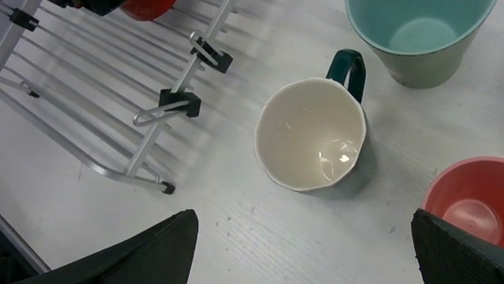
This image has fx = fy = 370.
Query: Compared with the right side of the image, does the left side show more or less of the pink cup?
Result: Less.
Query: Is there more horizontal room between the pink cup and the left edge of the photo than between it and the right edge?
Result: Yes.
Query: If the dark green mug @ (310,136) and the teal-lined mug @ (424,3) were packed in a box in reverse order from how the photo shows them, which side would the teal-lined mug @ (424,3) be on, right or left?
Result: Left.
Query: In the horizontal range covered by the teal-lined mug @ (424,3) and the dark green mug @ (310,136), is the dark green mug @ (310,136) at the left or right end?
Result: Left.
